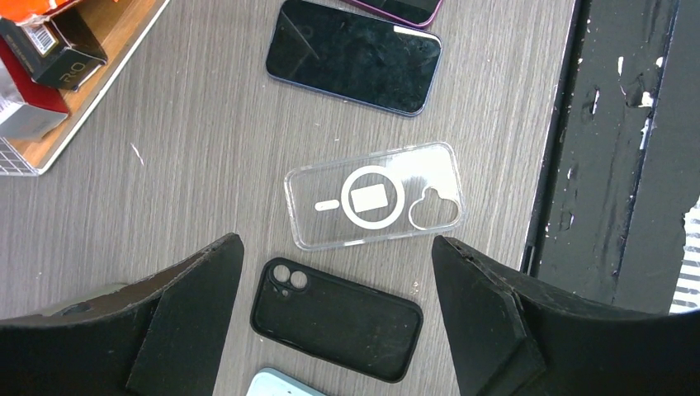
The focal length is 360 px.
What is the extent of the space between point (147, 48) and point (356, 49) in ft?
0.684

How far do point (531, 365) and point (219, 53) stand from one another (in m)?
0.351

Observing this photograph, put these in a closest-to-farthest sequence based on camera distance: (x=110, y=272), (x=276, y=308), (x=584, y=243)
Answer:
1. (x=584, y=243)
2. (x=276, y=308)
3. (x=110, y=272)

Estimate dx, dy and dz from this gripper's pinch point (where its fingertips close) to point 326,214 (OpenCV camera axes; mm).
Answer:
(-18, -4, 176)

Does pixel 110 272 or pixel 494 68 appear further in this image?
pixel 110 272

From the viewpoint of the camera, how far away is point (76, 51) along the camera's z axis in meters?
0.306

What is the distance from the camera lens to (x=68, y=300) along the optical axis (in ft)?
1.206

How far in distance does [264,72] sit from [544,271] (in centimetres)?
30.1

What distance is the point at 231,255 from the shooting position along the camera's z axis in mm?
132

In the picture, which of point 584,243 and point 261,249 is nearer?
point 584,243

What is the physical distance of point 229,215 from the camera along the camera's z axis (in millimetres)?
341

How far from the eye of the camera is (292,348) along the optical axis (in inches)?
13.28

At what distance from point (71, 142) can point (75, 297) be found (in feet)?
0.530

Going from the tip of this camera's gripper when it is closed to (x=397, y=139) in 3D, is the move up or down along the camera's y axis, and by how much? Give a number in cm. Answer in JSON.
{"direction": "up", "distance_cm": 7.1}

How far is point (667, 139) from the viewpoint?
10.82 inches

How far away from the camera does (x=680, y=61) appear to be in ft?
0.889

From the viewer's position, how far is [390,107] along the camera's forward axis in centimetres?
30.6

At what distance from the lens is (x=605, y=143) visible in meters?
0.285

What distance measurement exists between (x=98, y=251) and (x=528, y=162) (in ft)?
1.393

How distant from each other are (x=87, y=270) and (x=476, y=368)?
0.412 metres

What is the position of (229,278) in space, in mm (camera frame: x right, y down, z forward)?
(-44, 29, 130)

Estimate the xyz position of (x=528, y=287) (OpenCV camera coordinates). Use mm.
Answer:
(45, 22, 89)

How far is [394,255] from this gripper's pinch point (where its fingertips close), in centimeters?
17.7

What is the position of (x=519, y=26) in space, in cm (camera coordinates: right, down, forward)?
(14.0, -14.2, 29.1)

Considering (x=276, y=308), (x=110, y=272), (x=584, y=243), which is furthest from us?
(x=110, y=272)

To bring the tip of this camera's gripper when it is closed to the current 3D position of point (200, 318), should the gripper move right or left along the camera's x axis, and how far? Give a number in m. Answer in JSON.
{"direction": "left", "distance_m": 0.040}

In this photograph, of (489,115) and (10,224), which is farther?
(10,224)
